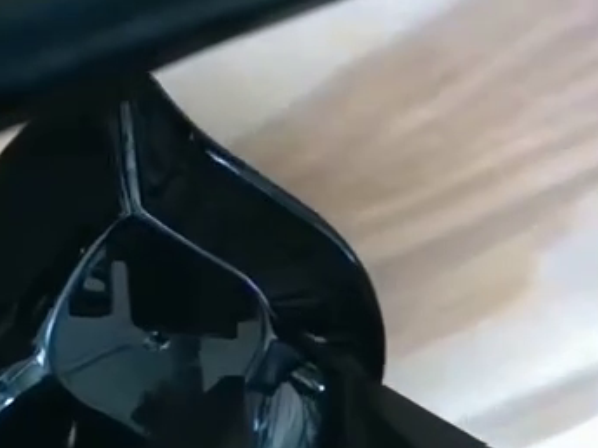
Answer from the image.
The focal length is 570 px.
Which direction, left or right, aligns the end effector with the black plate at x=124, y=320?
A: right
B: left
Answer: B
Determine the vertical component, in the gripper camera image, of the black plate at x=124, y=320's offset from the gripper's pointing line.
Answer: 0.017 meters up
